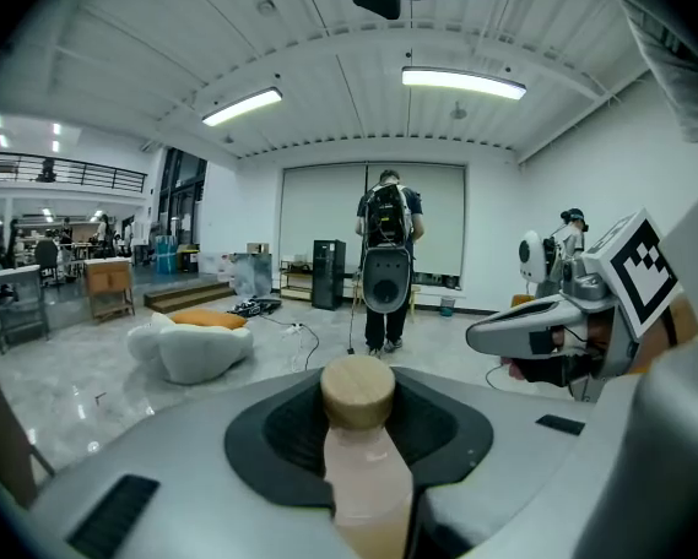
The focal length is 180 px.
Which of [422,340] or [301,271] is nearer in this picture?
[422,340]

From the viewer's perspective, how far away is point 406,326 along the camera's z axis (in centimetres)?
236.9

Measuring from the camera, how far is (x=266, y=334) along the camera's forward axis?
187.6cm

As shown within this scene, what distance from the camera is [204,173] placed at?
13.837 ft

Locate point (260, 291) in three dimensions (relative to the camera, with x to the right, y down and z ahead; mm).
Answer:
(-1707, 225, 3391)

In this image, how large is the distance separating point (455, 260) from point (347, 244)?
6.593 ft

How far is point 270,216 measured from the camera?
141.04 inches

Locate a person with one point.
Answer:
(385, 234)

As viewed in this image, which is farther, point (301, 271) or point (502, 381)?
point (301, 271)

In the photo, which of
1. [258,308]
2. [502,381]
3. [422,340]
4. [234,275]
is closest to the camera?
[502,381]

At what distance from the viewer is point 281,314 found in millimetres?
2508

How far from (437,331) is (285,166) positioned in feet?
13.396

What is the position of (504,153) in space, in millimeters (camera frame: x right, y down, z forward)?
(2786, -2273, 2325)

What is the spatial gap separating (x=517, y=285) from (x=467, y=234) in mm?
1313

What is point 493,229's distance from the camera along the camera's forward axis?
264.5 centimetres

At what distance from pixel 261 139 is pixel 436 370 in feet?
14.450

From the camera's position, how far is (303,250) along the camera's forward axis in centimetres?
372.0

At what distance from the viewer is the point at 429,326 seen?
2357 mm
